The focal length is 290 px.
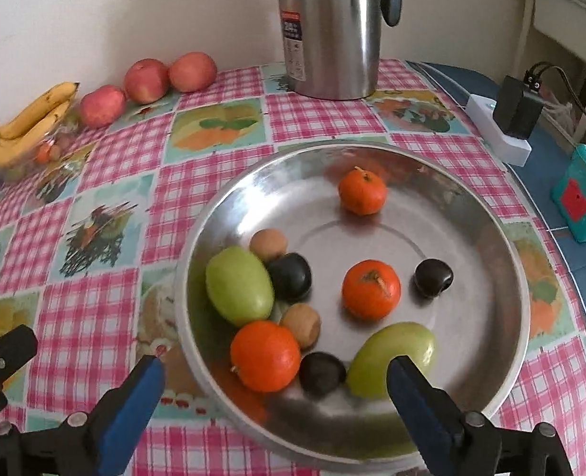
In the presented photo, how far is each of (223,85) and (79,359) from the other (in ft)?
1.33

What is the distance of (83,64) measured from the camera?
0.34 m

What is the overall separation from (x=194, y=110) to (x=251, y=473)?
1.293ft

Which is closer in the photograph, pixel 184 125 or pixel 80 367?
pixel 80 367

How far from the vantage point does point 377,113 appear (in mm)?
317

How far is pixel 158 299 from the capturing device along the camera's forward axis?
0.20 metres

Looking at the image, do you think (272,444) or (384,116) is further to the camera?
(384,116)

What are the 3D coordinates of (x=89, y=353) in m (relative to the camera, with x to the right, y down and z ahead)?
(-0.156, 0.084, 0.171)

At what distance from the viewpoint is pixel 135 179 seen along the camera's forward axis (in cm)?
28.0

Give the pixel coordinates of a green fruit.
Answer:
(388, 354)

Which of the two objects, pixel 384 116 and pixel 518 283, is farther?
pixel 384 116

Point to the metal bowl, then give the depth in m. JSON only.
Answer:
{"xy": [508, 285], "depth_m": 0.159}

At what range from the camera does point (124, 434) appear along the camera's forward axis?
2.40 inches

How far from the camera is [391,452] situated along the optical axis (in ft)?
0.35

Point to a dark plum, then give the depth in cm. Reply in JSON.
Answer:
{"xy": [321, 373], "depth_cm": 14.5}

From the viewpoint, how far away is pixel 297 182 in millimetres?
236

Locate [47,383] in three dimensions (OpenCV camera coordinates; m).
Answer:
(-0.203, 0.112, 0.153)

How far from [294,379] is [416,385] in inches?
3.66

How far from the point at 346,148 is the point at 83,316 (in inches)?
10.19

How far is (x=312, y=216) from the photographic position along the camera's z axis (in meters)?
0.23
